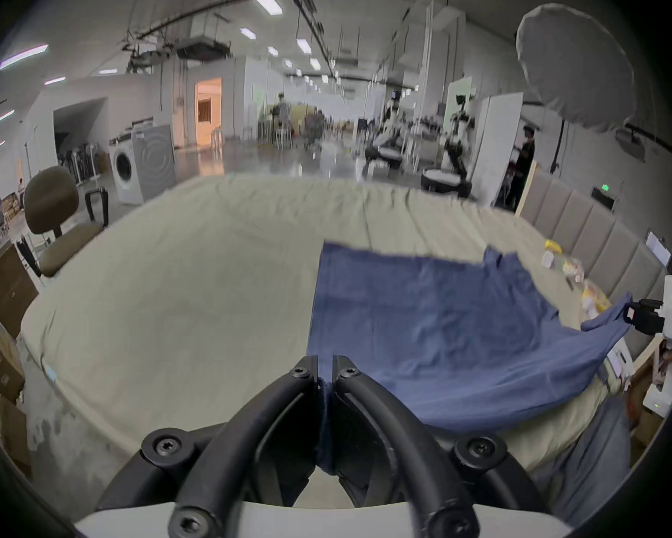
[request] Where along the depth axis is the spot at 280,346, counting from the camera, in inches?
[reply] 11.6
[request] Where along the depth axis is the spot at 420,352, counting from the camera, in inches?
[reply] 12.3
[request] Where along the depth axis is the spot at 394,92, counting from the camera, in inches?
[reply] 119.9
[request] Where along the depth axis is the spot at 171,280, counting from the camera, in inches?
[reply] 14.2
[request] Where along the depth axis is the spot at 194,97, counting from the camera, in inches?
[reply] 173.3
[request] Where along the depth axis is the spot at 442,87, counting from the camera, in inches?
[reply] 150.2
